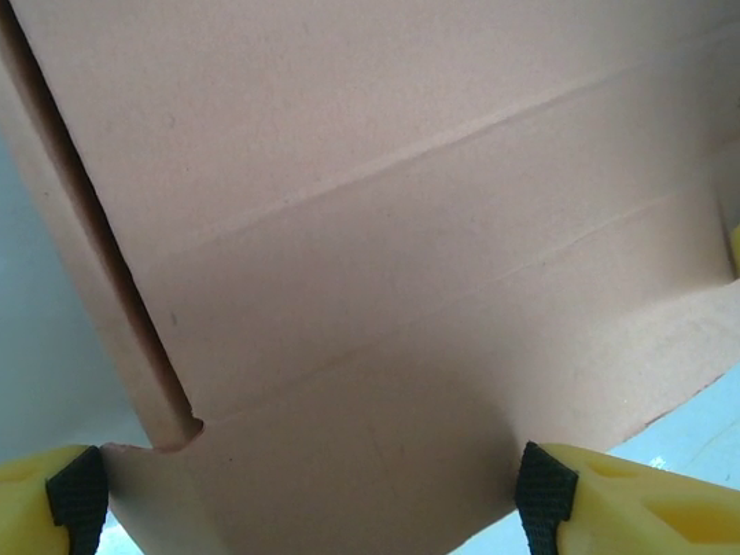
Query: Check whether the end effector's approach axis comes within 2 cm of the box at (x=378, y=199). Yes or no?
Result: No.
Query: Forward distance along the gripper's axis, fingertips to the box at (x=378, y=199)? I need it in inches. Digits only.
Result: 0.3
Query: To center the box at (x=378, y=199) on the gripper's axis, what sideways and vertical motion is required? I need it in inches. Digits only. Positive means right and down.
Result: [0.4, -1.8]
